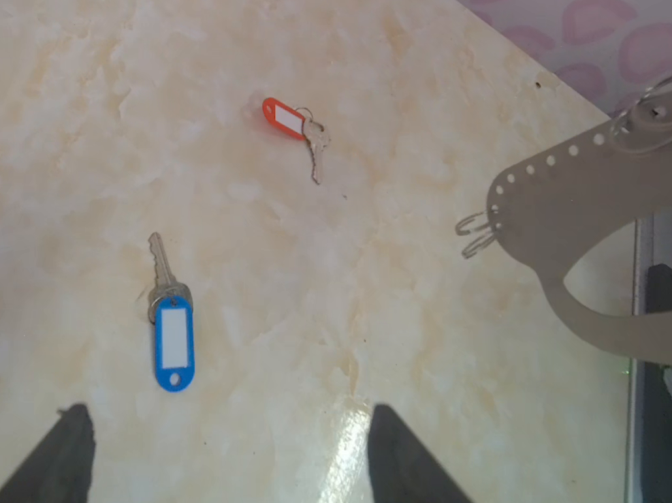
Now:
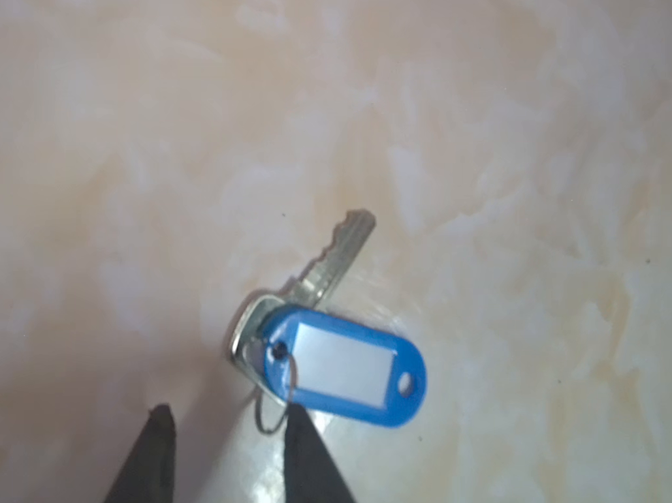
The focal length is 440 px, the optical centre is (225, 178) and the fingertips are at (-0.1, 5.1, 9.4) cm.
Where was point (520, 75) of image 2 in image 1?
[282, 258]
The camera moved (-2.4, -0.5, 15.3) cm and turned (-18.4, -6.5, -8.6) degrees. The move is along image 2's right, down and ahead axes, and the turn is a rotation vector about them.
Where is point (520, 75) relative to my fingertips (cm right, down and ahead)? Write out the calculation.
Match in image 1: (282, 258)
Lens distortion: small
Corrected for the turn = (282, 258) rotated by (18.4, 6.5, 8.6) degrees = (331, 128)
Shift in x = 331 - 520 = -189 px
Pixels from centre = 331 - 225 = 106 px
Depth = (focal length × move right - pixels from centre × move ahead) / shift = (440 × (-2.4) - 106 × 15.3) / (-189) = (-1056 - 1621.8) / (-189) = -2677.8 / (-189) = 14.2 cm
Right of the camera ≈ 9.5 cm
Down from the camera ≈ -3.1 cm
Offset = (right, down, depth) - fingertips = (9.5, -3.1, 14.2) - (-0.1, 5.1, 9.4) = (9.6, -8.2, 4.8) cm
Would the fingertips close on that exact spot? no
